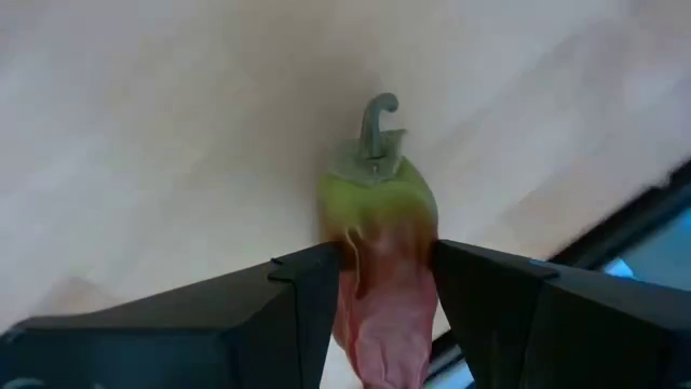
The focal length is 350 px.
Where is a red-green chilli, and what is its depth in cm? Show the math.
Pixel: (378, 259)
Opposite edges: (342, 247), (436, 236)
Span in pixels = √((436 − 342)² + (247 − 236)²) = 95 px
Real span ≈ 3.1 cm
Distance from the camera = focal length × real span / span in pixels = 350 × 3.1 / 95 = 11.4 cm
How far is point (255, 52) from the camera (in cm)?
9.2
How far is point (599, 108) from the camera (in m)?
0.13
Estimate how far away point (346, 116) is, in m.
0.11
